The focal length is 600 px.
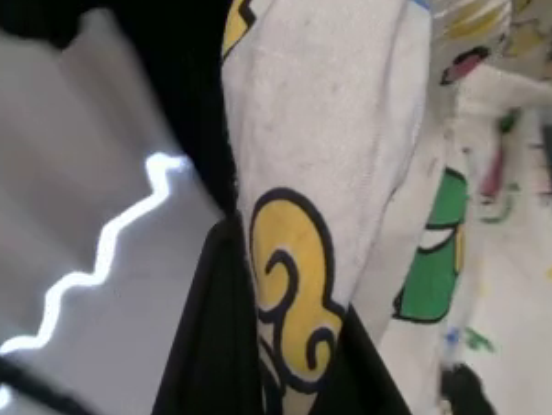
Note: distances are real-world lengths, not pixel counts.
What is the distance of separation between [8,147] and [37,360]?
50.0 cm

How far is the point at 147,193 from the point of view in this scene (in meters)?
1.252

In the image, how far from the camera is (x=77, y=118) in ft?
3.810

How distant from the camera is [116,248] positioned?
4.262 feet

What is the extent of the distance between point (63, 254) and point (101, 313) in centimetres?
16.6

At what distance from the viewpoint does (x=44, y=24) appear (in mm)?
658

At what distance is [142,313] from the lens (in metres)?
1.318

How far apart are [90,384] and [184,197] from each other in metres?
0.464

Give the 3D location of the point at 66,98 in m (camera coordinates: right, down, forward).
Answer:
(-0.409, -0.212, 1.139)

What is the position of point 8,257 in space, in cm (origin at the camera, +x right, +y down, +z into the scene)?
(-54.6, 10.3, 115.6)

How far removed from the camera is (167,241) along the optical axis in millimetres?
1351

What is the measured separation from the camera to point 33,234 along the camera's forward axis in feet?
3.864

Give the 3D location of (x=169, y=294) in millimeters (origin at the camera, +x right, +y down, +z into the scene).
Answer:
(-245, 201, 1335)

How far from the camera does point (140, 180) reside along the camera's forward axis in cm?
122.8

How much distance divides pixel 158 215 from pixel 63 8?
2.403 feet

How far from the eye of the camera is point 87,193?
1225 millimetres
